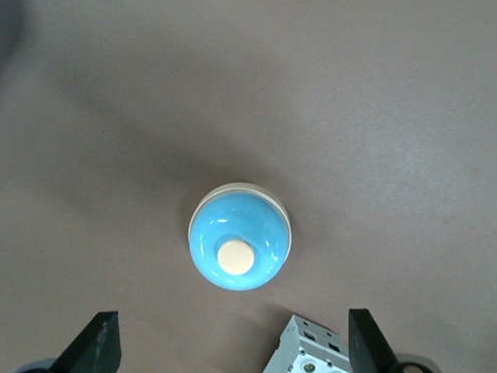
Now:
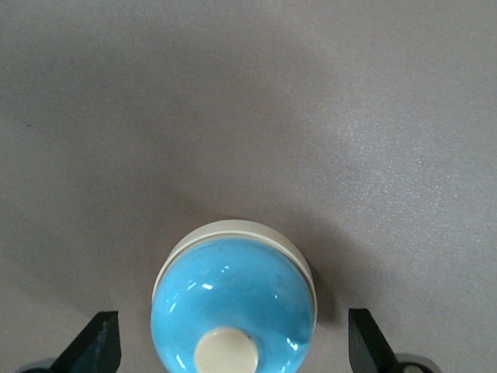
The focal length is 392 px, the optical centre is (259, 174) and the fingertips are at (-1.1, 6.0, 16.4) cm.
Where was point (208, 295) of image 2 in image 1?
[223, 224]
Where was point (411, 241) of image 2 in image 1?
[350, 190]
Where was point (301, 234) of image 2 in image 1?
[279, 188]
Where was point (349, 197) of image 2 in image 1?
[308, 164]
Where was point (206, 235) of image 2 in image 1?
[220, 191]
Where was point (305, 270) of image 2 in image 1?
[283, 212]
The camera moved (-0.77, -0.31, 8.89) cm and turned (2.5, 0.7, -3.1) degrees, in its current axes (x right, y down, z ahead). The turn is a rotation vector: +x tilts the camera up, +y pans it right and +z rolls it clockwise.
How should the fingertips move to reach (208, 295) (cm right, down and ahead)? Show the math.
In image 1: (223, 224)
Lens distortion: small
Without the rotation = (223, 224) rotated by (-2.5, -0.7, 3.1) degrees = (215, 239)
Parallax in y = 239 - 295 = -56 px
Pixels from centre = 239 - 174 = 65 px
Depth = (focal length · move down - pixels from centre · move ahead) / parallax = (392 · (-0.31) - 65 · 8.89) / (-56) = (-121.52 - 577.85) / (-56) = -699.37 / (-56) = 12.5 cm
Right of the camera = (x - centre x) · depth / focal length = (208 - 259) · 12.5 / 392 = -1.6 cm
Down from the camera = (y - centre y) · depth / focal length = (295 - 174) · 12.5 / 392 = 3.9 cm
From the fingertips = (right, down, depth) - fingertips = (-1.6, 3.9, 12.5) - (-1.1, 6.0, 16.4) = (-0.5, -2.1, -3.9) cm
Between the fingers? no
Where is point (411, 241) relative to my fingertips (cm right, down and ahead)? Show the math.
In image 1: (350, 190)
Lens distortion: small
Without the rotation = (350, 190) rotated by (-2.5, -0.7, 3.1) degrees = (344, 212)
Parallax in x = 344 - 411 = -67 px
Pixels from centre = 344 - 259 = 85 px
Depth = (focal length · move right - pixels from centre · move ahead) / parallax = (392 · (-0.77) - 85 · 8.89) / (-67) = (-301.84 - 755.65) / (-67) = -1057.49 / (-67) = 15.8 cm
Right of the camera = (x - centre x) · depth / focal length = (411 - 259) · 15.8 / 392 = 6.1 cm
Down from the camera = (y - centre y) · depth / focal length = (241 - 174) · 15.8 / 392 = 2.7 cm
From the fingertips = (right, down, depth) - fingertips = (6.1, 2.7, 15.8) - (-1.1, 6.0, 16.4) = (7.2, -3.3, -0.6) cm
Between the fingers? no
